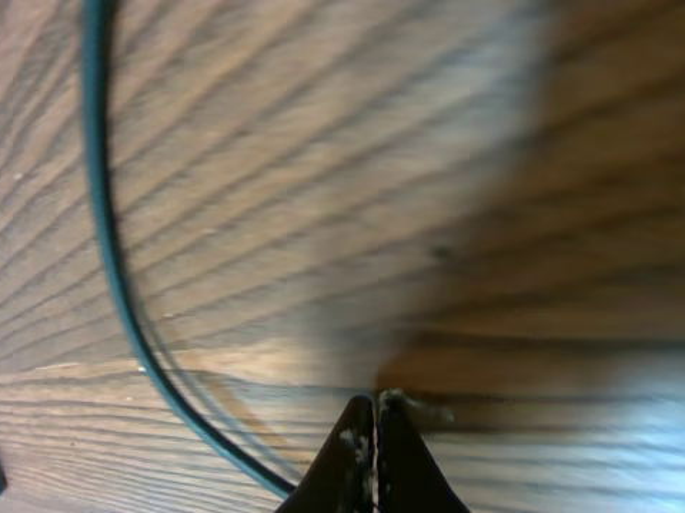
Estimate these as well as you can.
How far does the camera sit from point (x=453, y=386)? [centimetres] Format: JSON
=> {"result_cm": 8.5}
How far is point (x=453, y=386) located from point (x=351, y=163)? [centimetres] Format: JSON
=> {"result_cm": 4.5}
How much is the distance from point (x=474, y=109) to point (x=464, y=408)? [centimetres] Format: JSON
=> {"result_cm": 5.4}
